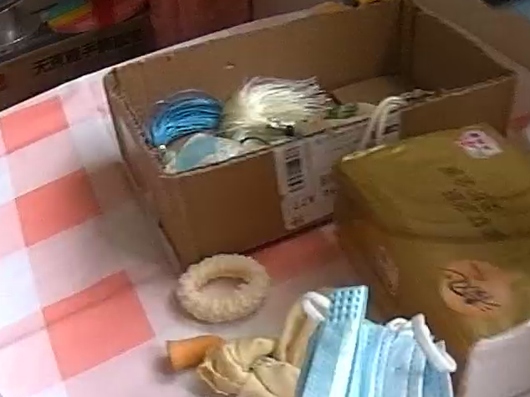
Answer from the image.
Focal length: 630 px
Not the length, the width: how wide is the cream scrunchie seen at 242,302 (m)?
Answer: About 0.049 m.
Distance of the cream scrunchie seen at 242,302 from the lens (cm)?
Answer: About 31.6 cm.
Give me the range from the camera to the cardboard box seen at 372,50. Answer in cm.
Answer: About 45.8 cm.
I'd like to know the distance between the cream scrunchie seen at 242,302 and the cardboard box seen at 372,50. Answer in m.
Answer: About 0.246 m.
